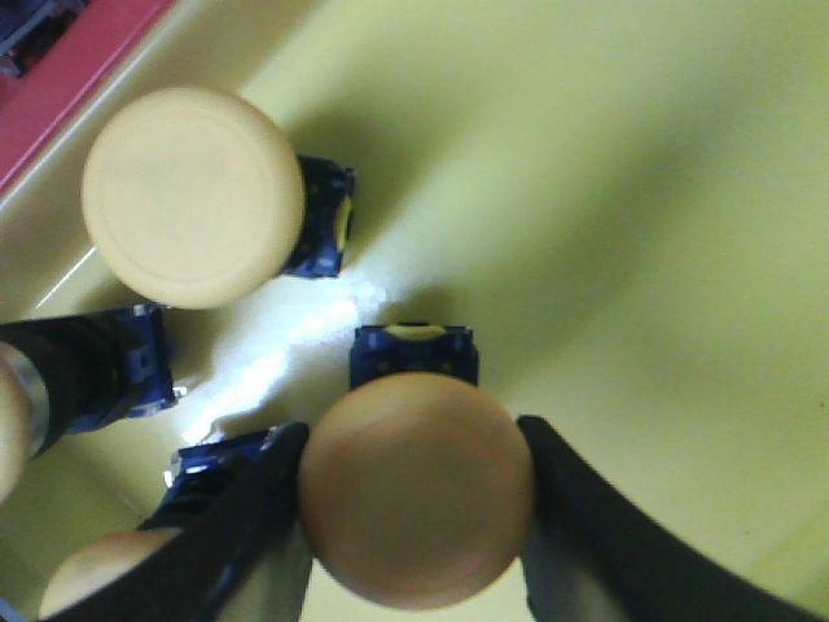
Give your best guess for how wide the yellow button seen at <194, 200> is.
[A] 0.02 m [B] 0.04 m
B
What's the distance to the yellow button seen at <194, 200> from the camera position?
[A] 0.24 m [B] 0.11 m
B
